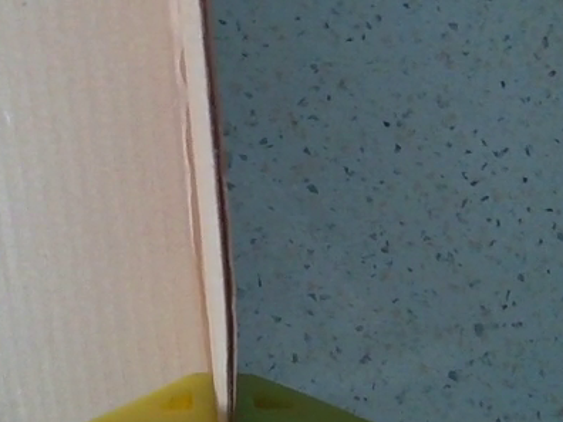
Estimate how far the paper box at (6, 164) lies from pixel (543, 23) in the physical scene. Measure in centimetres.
Around 17.8 centimetres.

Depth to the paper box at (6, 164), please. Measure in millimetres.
Estimated at 117 millimetres.

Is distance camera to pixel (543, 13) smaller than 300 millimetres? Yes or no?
Yes.

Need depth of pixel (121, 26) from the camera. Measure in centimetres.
That's 11.3 centimetres.

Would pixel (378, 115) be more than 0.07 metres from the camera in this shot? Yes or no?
Yes.

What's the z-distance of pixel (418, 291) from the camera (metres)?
It's roughly 0.187 metres from the lens.

